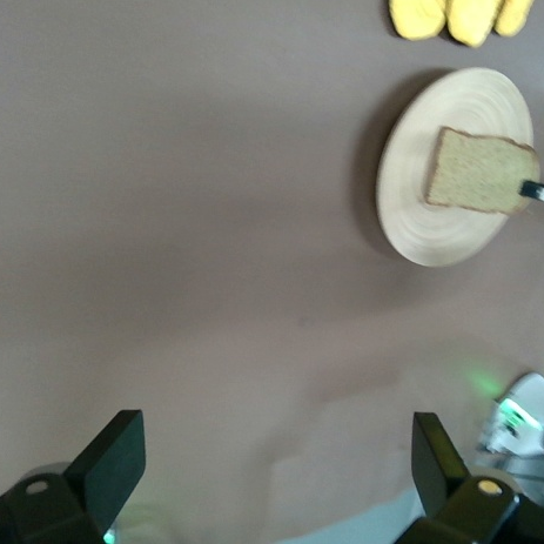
[request] How wide do my fingers need to spread to hold the toast? (Unit: mm) Answer in JSON.
[reply] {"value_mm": 118}
[request] Estimate how far from the lens the plate is. (Unit: mm) Answer in JSON.
[reply] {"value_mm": 722}
[request] From this vantage point, how far off is the toast? (Unit: mm) Answer in JSON.
[reply] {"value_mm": 710}
